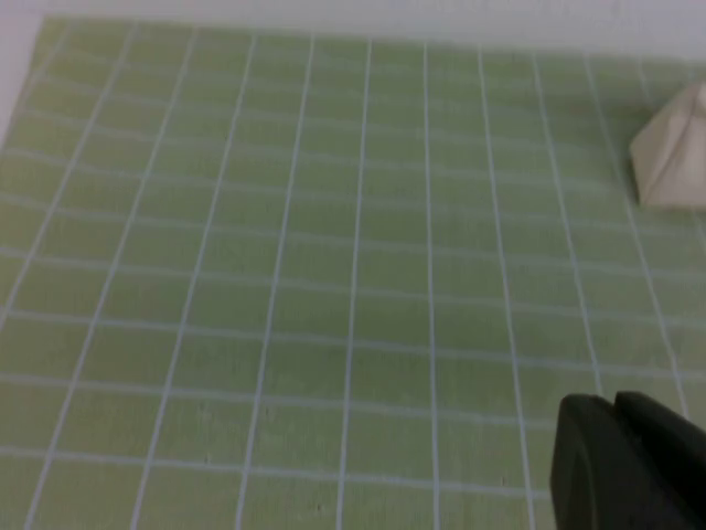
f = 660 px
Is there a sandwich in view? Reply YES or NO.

NO

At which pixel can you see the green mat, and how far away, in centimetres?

(331, 276), 42 centimeters

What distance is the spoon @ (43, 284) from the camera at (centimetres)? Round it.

not in frame

